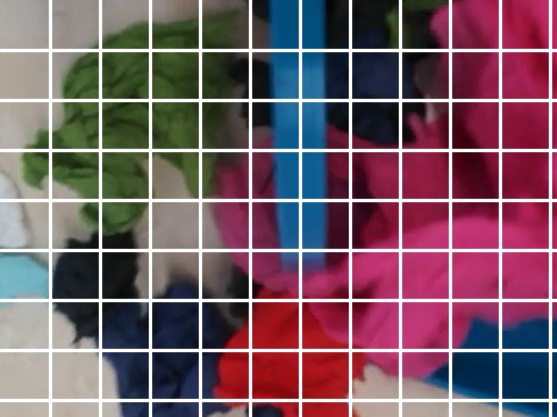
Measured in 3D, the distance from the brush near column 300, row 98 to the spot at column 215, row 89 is 11 cm.
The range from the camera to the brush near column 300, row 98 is 11 cm.
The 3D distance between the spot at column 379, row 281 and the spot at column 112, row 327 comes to 14 cm.
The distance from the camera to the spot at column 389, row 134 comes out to 16 cm.
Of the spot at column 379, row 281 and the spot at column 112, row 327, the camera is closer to the spot at column 379, row 281.
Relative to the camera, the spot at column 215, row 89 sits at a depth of 22 cm.
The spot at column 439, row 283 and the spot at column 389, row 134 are 4 cm apart.
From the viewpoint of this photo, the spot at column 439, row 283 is 12 cm away.
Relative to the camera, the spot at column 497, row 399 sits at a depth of 19 cm.
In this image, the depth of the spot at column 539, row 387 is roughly 19 cm.
